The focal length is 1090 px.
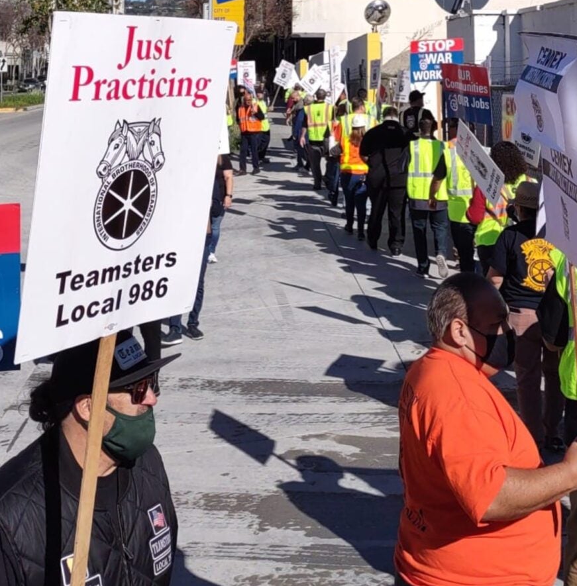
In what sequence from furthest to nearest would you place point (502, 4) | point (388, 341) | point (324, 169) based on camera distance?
point (502, 4)
point (324, 169)
point (388, 341)

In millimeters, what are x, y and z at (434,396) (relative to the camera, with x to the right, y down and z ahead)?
(410, 291, 3031)

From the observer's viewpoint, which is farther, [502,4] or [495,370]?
[502,4]

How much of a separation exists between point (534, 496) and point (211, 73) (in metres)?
1.42

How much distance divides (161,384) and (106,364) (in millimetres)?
6127

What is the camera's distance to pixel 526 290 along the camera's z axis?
21.9ft

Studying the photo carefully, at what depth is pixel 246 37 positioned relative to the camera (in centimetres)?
4874

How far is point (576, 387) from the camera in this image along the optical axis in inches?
167

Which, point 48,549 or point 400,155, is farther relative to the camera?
point 400,155

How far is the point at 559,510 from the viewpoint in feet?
10.6

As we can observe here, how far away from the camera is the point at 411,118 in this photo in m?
14.3

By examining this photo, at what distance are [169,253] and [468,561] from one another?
121 cm

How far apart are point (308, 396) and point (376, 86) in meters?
13.7

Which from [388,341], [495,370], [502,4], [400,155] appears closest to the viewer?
[495,370]

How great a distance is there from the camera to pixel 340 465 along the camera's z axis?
683 cm

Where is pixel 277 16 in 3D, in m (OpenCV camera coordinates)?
(-0.53, -13.00, 51.17)

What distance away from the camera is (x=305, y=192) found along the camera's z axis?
844 inches

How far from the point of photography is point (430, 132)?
41.2 ft

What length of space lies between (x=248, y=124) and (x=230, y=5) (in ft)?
8.33

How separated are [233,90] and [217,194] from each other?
12551 millimetres

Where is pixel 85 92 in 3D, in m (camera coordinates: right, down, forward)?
(-0.43, -0.42, 2.31)

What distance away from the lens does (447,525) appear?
10.1 ft

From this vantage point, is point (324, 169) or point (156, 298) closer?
point (156, 298)
